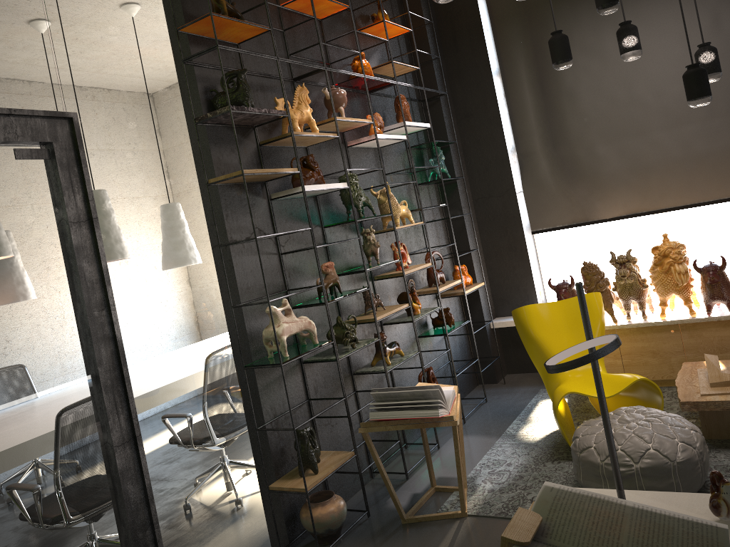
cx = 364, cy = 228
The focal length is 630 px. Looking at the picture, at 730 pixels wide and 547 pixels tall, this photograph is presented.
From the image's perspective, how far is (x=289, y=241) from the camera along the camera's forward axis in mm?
3914

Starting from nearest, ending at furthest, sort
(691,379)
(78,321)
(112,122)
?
(78,321), (112,122), (691,379)

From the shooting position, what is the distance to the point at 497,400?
17.7ft

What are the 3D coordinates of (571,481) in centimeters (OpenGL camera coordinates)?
(49, -60, -150)

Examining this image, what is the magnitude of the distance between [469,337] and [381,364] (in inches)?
72.4

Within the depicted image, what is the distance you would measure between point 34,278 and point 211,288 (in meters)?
0.96

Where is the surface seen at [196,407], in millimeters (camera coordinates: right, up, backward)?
(-847, -901, -3167)

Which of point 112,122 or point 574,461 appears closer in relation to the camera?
point 112,122

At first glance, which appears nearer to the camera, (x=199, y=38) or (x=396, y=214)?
(x=199, y=38)

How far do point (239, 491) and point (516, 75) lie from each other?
426cm

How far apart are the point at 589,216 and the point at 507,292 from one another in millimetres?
1053

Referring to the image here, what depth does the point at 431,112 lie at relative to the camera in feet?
19.5

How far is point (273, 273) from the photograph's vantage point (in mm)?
3738

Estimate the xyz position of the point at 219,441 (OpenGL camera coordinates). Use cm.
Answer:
(-75, -111, -326)

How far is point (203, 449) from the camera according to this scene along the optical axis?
316 cm

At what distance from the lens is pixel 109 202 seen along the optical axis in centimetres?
294

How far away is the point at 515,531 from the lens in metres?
1.30

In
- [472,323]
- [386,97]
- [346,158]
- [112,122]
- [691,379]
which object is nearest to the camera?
[112,122]

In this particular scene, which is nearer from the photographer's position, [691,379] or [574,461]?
[574,461]

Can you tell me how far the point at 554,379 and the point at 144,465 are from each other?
2.79 metres

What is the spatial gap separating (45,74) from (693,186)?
4740 mm

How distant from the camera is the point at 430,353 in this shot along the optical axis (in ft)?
17.2

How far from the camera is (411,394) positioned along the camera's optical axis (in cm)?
346
